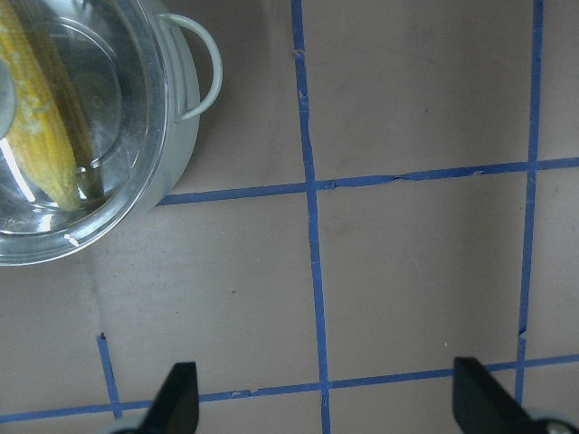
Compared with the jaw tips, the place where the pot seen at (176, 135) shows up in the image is higher.
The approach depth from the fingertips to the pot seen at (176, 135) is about 161 millimeters.
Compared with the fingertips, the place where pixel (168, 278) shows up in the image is higher.
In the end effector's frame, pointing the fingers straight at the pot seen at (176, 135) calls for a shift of 98 millimeters left and 105 millimeters up.
